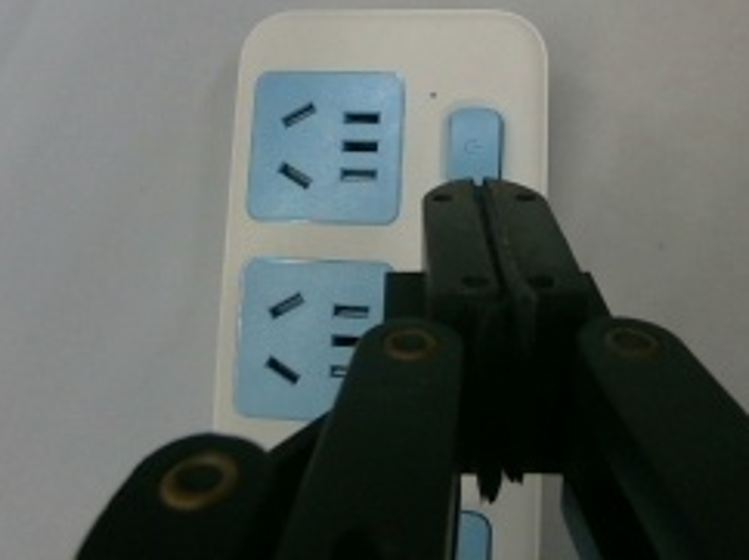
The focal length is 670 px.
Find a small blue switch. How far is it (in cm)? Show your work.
Location: (475, 143)
Edges: (447, 143), (502, 143)
Size in the image = 502 - 447 = 55 px
Real size ≈ 1.2 cm
Depth = focal length · real size / size in the image = 670 · 1.2 / 55 = 14.6 cm
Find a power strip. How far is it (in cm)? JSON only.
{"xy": [388, 208], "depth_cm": 14.6}
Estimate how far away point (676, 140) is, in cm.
17.1
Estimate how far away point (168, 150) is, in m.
0.185
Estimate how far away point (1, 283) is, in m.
0.185
